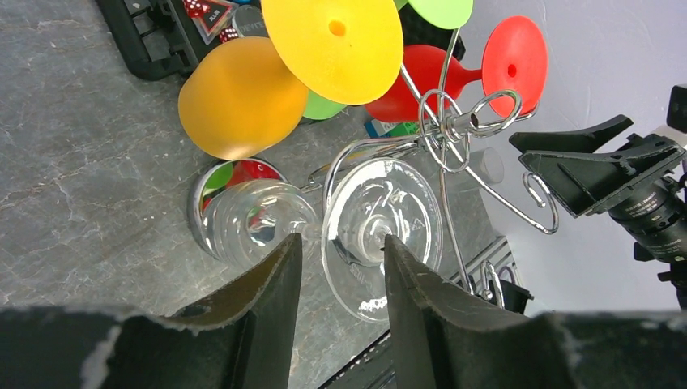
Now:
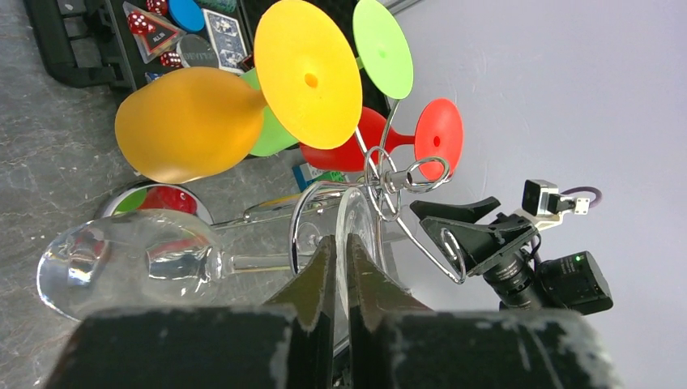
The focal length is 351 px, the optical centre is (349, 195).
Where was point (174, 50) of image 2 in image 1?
[230, 25]
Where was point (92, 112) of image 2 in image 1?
[171, 100]
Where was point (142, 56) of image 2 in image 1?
[203, 38]
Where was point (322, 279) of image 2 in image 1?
on the gripper
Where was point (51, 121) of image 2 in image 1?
[141, 116]
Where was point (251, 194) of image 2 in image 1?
[325, 157]
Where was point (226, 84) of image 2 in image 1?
[259, 52]
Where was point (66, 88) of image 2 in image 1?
[147, 83]
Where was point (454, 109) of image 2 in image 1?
[531, 27]
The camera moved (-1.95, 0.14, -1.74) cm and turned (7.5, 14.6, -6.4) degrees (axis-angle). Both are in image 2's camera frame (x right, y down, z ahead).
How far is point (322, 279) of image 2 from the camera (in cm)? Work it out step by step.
Same point in image 1: it moves with the camera, so can't triangulate
Estimated depth ≈ 9.2 cm
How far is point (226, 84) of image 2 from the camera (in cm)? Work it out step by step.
Same point in image 1: (259, 52)
Lens distortion: small
Without the rotation = (259, 52) rotated by (-7.5, -14.6, 6.4) degrees = (178, 78)
Parallax in x = 178 − 226 = -48 px
Pixels from centre = 178 − 349 = -171 px
Depth = (focal length × move right − pixels from centre × move ahead) ÷ parallax = (351 × (-1.95) − (-171) × (-1.74)) ÷ (-48) = (-684.45 − 297.54) ÷ (-48) = -981.99 ÷ (-48) = 20.5 cm
